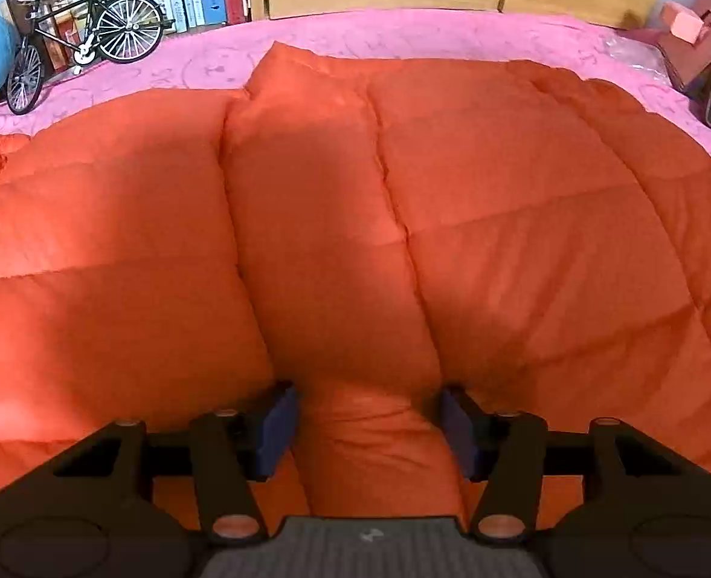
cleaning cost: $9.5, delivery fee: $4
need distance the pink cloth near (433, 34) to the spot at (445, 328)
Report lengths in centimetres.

31.6

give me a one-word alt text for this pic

bedding

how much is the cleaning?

the cleaning costs $9.5.

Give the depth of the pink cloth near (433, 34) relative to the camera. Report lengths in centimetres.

35.0

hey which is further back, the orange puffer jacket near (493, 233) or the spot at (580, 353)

orange puffer jacket near (493, 233)

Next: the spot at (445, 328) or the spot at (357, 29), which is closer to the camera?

spot at (445, 328)

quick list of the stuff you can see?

orange quilted item, pink cloth, model bicycle, books, black gripper

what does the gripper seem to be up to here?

handling a puffy quilted item

